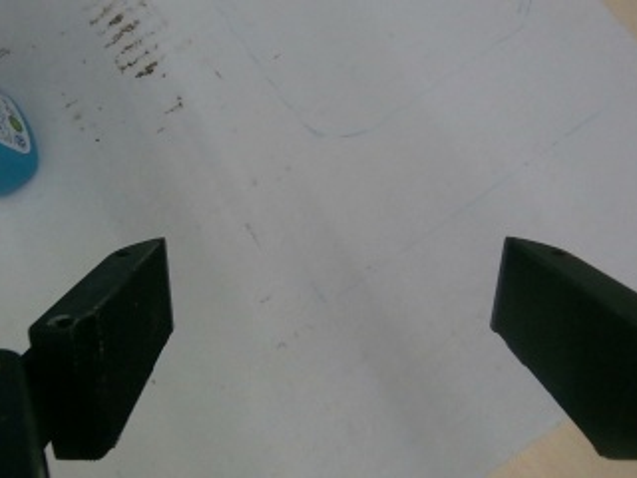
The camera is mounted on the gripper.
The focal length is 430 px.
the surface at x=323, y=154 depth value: 26.6 cm.
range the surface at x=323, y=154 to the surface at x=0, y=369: 22.5 cm.
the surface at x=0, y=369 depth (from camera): 5.8 cm.
